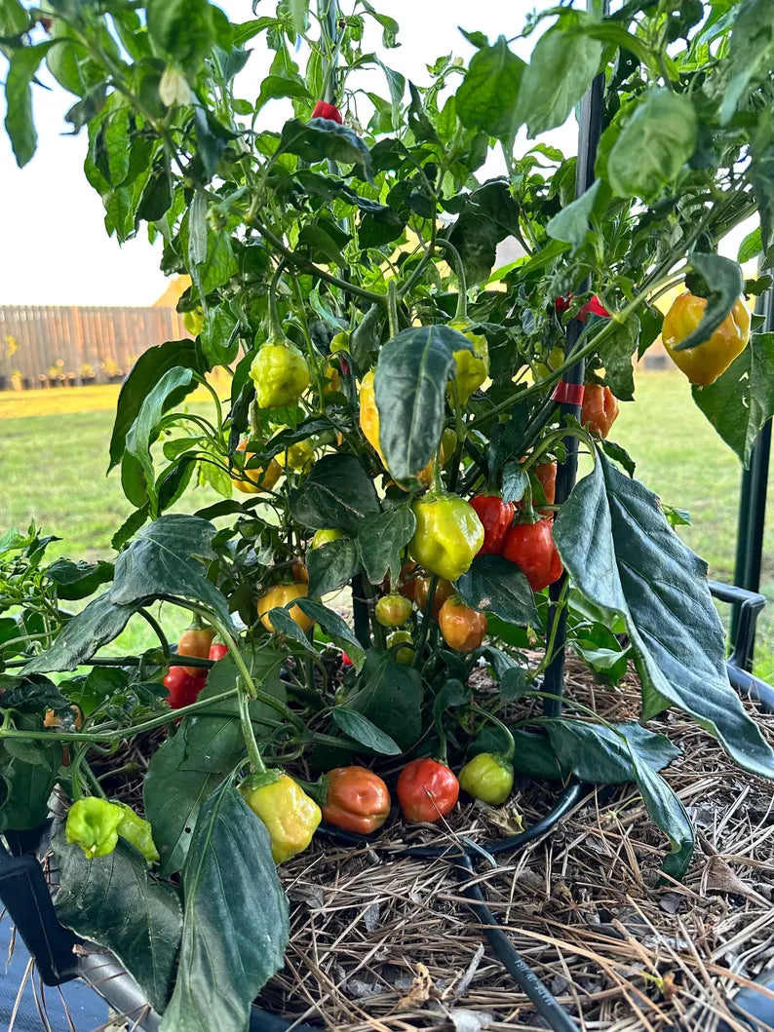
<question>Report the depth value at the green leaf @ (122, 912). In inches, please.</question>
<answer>That's 23.8 in.</answer>
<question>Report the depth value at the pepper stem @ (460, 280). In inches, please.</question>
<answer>That's 23.6 in.</answer>
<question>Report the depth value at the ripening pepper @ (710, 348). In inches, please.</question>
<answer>That's 24.1 in.</answer>
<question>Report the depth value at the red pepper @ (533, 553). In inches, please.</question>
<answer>That's 27.1 in.</answer>
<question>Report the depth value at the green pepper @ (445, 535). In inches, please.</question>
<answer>That's 23.6 in.</answer>
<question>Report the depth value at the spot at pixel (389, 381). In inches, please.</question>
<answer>That's 20.3 in.</answer>
